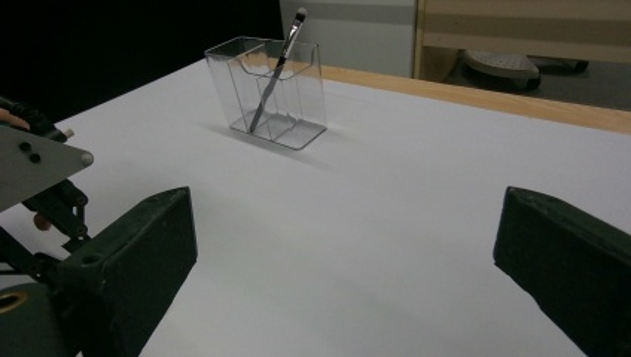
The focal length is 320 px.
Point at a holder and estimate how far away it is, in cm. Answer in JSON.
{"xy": [235, 63], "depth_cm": 34.5}
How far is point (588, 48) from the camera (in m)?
1.120
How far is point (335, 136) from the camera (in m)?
0.386
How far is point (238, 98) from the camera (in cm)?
37.8
